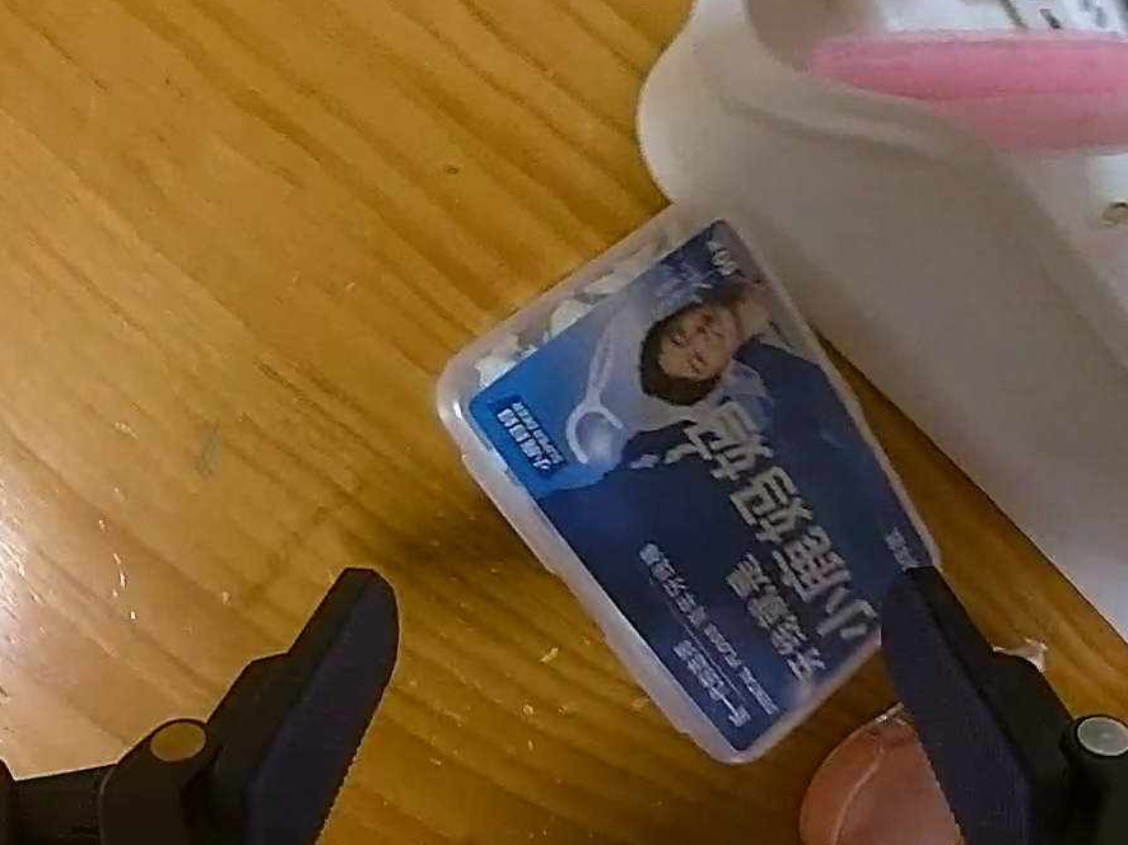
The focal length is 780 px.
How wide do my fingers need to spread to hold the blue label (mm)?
53
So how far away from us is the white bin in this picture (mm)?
106
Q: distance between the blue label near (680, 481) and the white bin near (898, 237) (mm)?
51
